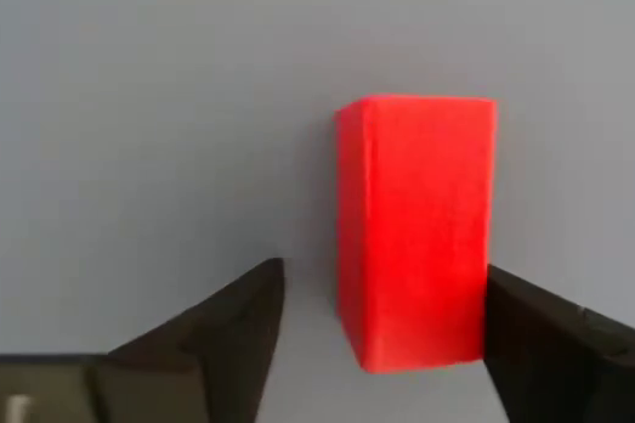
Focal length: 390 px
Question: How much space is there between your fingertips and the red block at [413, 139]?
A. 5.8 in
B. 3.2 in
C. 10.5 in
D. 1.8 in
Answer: D.

